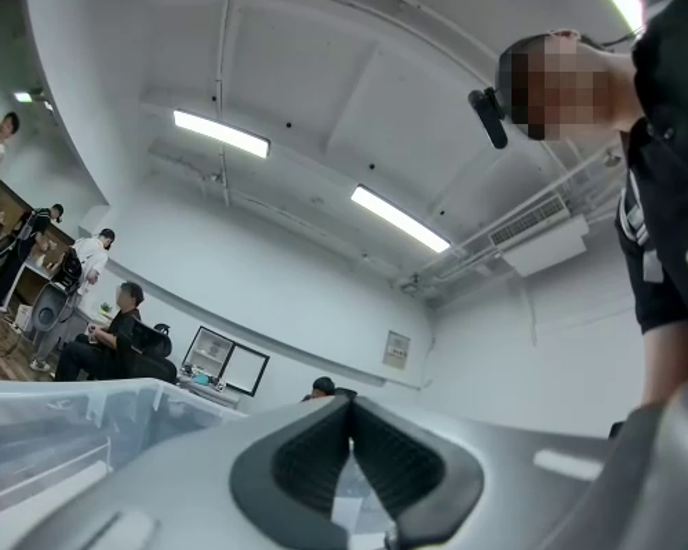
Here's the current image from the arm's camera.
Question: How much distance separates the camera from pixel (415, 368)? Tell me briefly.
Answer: Roughly 3.11 m.

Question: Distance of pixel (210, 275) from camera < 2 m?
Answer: no

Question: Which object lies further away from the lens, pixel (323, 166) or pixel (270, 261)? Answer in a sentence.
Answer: Pixel (270, 261) is the farther one.

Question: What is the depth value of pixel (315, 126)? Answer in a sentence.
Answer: Its depth is about 2.04 m.

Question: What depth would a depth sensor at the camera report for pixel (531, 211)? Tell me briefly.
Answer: 1.59 m.

